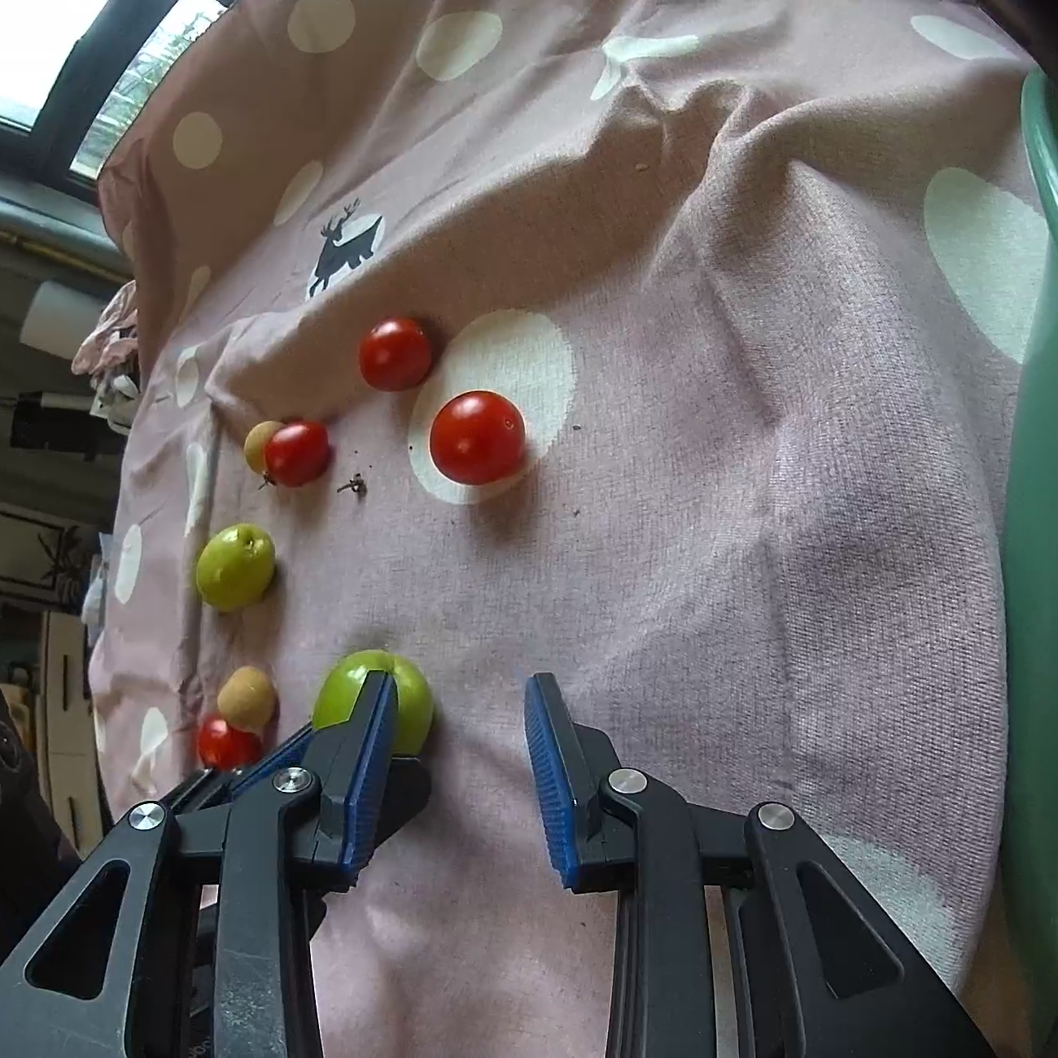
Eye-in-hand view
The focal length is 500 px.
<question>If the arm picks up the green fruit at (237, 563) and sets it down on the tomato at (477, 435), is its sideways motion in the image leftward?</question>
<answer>no</answer>
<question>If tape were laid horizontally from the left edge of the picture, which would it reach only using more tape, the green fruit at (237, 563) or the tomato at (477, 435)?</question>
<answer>the tomato</answer>
